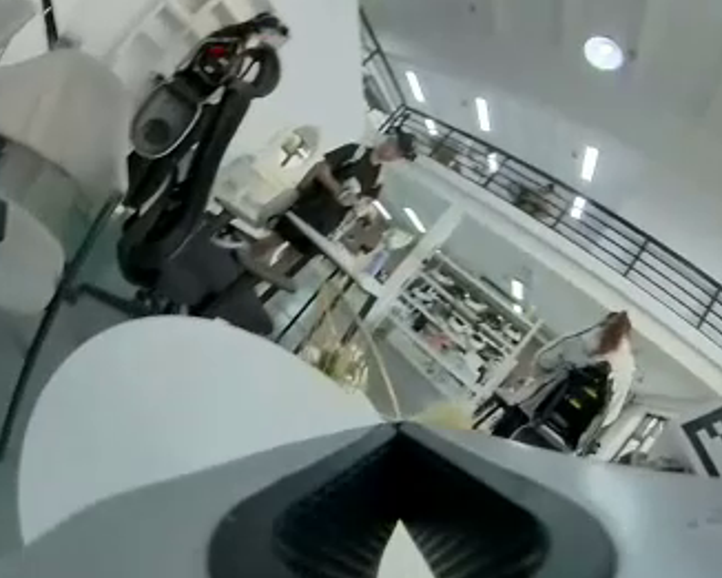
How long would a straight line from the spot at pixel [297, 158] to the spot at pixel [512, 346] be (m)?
3.91 meters
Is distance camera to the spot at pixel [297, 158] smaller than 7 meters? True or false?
true
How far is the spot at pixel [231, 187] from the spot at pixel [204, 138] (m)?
2.60 meters
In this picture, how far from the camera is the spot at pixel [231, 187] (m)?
3.27 meters
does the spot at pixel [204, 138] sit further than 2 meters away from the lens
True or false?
false
